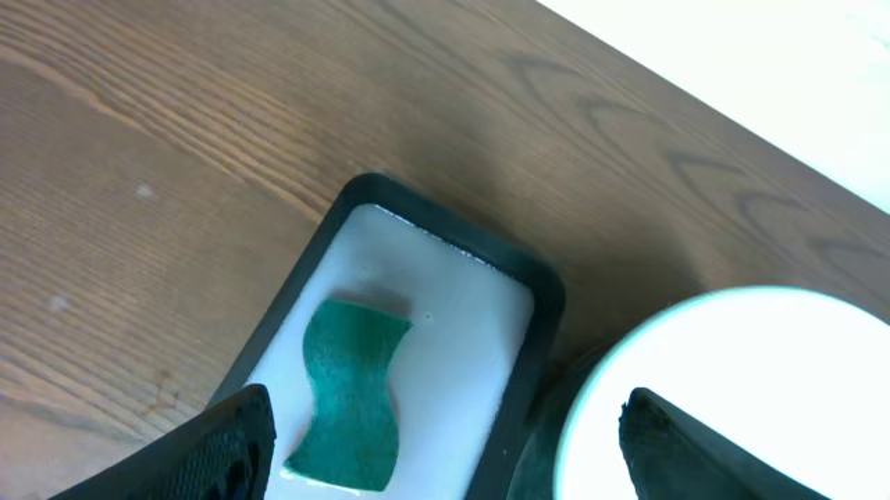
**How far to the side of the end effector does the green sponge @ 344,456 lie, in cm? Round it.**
Just about 6 cm left.

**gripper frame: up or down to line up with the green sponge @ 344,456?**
You'd move down.

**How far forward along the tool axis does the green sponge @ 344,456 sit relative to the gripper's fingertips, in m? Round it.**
Approximately 0.12 m.

